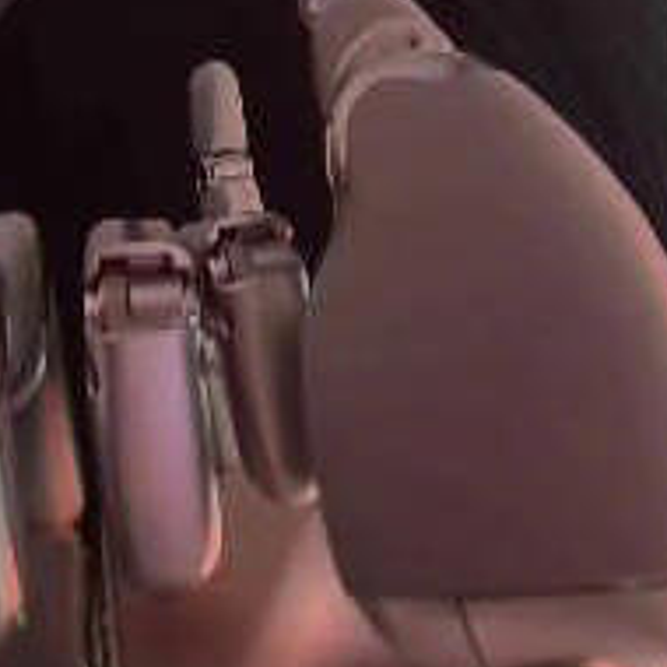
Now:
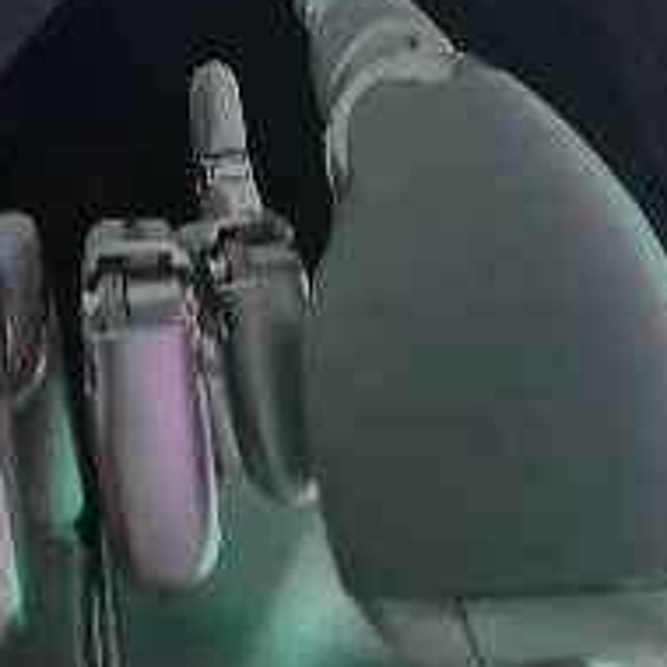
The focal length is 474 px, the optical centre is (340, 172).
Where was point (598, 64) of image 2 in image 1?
[578, 58]
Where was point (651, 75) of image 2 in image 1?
[631, 69]
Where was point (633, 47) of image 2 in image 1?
[614, 41]
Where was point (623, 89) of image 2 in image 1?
[603, 83]
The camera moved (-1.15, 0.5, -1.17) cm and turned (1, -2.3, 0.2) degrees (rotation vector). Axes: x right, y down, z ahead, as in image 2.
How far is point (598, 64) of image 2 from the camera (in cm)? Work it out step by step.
Match in image 1: (578, 58)
Lens distortion: too large to triangulate
Depth by eye ~ 111.5 cm
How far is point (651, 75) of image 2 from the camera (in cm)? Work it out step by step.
Match in image 1: (631, 69)
Lens distortion: too large to triangulate
Depth by eye ~ 124.1 cm
